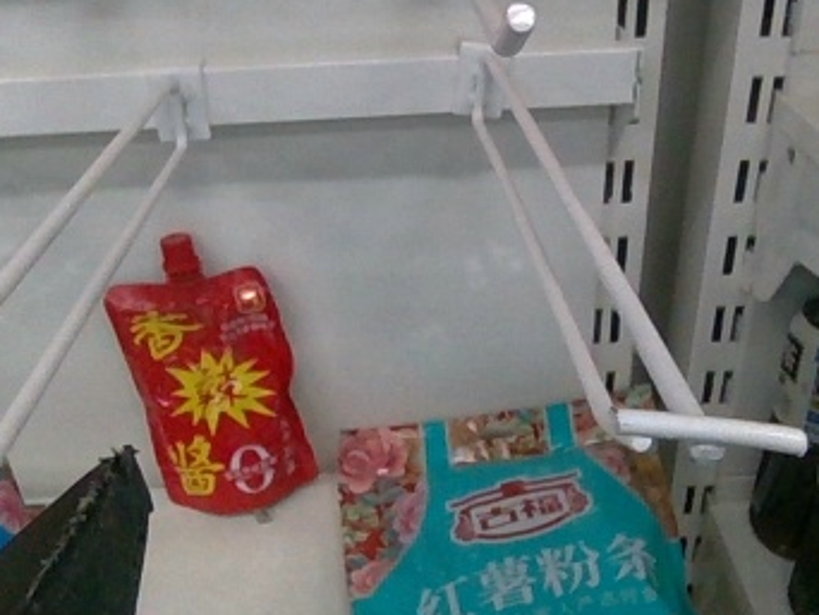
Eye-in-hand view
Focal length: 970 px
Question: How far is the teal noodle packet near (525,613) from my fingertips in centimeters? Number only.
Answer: 38.3

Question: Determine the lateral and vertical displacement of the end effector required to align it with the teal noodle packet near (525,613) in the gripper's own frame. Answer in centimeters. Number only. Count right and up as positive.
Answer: 2.8, -29.8

